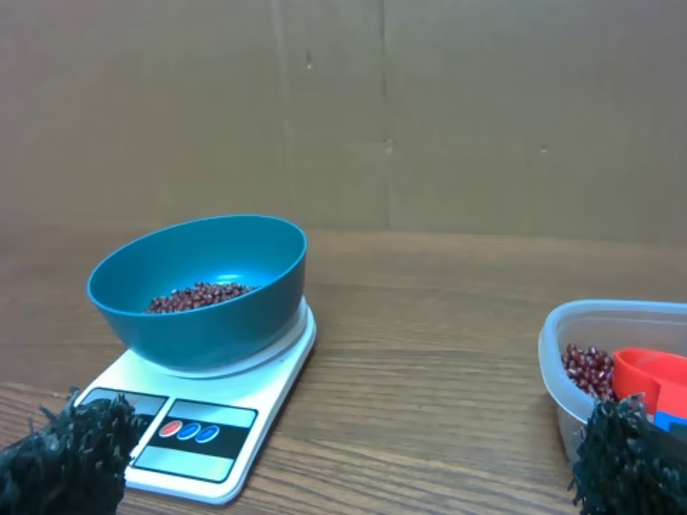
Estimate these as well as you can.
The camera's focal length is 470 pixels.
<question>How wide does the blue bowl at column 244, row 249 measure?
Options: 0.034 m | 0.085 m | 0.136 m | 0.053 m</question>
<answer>0.136 m</answer>
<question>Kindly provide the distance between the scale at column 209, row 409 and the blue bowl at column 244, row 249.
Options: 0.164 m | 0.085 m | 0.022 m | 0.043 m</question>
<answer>0.164 m</answer>
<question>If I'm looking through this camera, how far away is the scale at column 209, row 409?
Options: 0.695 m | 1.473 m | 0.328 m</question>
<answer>0.328 m</answer>
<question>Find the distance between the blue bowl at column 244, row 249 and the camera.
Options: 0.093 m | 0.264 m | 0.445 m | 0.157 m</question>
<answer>0.445 m</answer>
